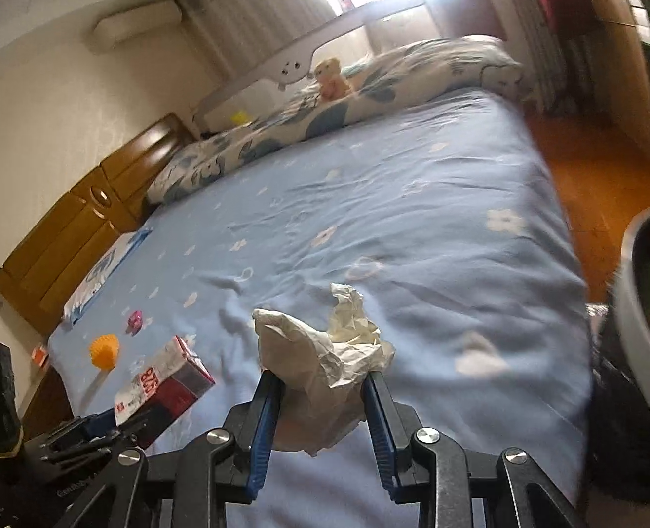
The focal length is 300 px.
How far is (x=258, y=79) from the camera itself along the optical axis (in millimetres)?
1592

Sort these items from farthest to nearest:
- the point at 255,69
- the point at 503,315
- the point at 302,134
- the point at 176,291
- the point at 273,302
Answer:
1. the point at 255,69
2. the point at 302,134
3. the point at 176,291
4. the point at 273,302
5. the point at 503,315

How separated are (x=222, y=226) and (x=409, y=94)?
648 mm

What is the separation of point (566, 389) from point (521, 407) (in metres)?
0.052

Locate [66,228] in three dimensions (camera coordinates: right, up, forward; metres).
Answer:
(-1.488, 0.266, 1.305)

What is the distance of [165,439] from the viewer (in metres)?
0.235

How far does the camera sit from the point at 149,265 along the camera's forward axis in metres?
0.899

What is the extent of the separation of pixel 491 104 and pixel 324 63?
751mm

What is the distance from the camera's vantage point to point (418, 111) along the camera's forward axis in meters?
0.710

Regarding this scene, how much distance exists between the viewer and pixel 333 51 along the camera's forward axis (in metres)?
1.331

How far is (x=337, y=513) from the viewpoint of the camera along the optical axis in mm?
131

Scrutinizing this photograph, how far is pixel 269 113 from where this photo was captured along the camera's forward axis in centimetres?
142.9

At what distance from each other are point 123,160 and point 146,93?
624 mm

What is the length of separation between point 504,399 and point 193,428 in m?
0.259

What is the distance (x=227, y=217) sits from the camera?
78.6 centimetres

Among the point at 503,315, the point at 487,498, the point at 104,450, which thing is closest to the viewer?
the point at 487,498

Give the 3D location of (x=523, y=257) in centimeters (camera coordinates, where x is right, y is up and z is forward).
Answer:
(16.9, 1.0, 22.3)

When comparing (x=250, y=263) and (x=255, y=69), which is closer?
(x=250, y=263)

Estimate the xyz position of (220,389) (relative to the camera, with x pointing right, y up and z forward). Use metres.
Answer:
(-0.102, -0.119, 0.268)

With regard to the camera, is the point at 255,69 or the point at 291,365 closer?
the point at 291,365

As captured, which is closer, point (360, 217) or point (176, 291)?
point (360, 217)

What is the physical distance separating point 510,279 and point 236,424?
0.221 meters

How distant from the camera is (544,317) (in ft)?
0.623
